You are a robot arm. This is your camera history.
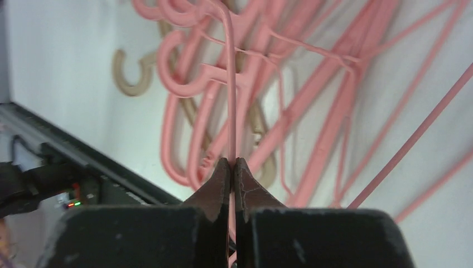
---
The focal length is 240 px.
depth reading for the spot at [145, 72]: 35.5 cm
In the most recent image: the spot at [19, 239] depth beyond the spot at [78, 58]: 26.1 cm
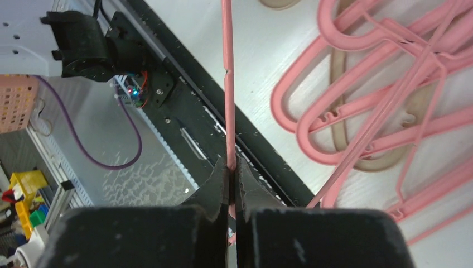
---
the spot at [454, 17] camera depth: 21.9 cm
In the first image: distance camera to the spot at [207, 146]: 32.0 cm
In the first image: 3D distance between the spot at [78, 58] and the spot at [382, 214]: 50.9 cm
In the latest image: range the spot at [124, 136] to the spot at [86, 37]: 23.2 cm
